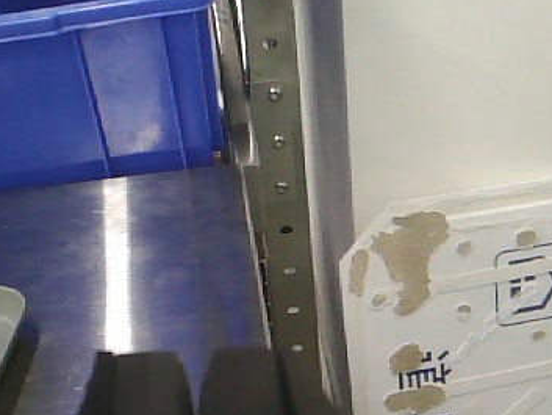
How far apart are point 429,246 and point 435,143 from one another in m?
0.115

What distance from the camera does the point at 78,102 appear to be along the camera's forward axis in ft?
1.924

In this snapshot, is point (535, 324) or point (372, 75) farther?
point (535, 324)

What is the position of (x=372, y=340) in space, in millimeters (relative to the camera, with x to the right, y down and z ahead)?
(110, 152, 913)

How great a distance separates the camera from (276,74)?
2.380ft

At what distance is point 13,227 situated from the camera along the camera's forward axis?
0.534 m

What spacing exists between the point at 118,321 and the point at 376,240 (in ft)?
1.632

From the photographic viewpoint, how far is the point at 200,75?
59.5 centimetres

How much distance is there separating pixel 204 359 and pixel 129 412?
28.8 centimetres

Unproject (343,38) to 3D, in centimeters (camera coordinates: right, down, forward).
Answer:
(6.8, -17.3, 80.5)

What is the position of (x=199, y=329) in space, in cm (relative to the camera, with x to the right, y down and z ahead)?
(-3.9, 6.3, 40.0)

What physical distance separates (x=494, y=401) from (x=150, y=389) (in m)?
0.931

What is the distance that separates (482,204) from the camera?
88.3cm

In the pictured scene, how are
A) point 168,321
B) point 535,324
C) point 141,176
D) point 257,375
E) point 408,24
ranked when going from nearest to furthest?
point 257,375 < point 168,321 < point 141,176 < point 408,24 < point 535,324

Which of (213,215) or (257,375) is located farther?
(213,215)

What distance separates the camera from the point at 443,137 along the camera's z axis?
2.807 ft

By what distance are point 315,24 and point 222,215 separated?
42.3 centimetres

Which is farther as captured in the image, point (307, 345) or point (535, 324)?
point (535, 324)

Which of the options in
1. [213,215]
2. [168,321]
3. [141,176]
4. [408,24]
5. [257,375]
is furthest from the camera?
[408,24]

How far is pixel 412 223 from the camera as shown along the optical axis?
871 mm

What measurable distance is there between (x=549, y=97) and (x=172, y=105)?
44.0 centimetres

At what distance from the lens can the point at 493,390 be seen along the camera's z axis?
3.156 feet

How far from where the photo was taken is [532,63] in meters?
0.829
